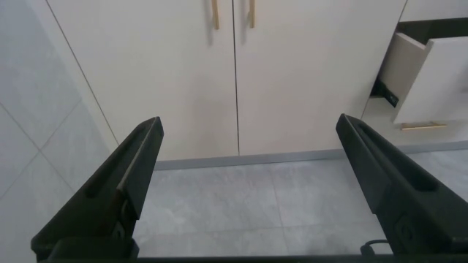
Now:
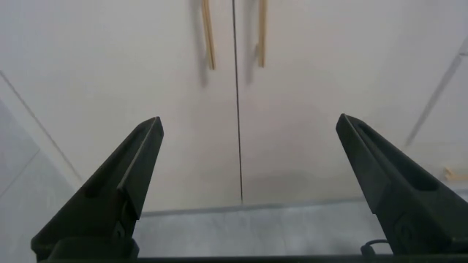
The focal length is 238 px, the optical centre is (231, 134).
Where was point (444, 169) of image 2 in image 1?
[401, 126]
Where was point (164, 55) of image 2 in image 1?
[183, 18]
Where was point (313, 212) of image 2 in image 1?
[297, 168]
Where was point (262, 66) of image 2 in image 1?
[253, 27]
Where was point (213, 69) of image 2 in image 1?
[217, 29]
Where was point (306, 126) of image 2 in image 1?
[286, 80]
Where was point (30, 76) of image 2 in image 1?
[87, 32]
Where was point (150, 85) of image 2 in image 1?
[171, 41]
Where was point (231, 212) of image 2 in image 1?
[229, 168]
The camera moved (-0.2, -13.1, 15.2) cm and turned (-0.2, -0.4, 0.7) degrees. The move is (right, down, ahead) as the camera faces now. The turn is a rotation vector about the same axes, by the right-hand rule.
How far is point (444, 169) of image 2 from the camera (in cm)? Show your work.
Same point in image 1: (401, 126)
Lens distortion: too large to triangulate
Depth by eye ≈ 62.5 cm
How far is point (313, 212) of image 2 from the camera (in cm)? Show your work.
Same point in image 1: (297, 168)
Lens distortion: small
Corrected for the turn = (297, 168) rotated by (0.2, 0.4, -0.7) degrees = (299, 166)
Parallax in y = 166 − 212 = -46 px
Pixels from centre = 166 − 134 = 32 px
Depth = (focal length × move down − pixels from centre × move ahead) ÷ parallax = (238 × (-13.1) − 32 × 15.2) ÷ (-46) = (-3117.8 − 486.4) ÷ (-46) = -3604.2 ÷ (-46) = 78.4 cm
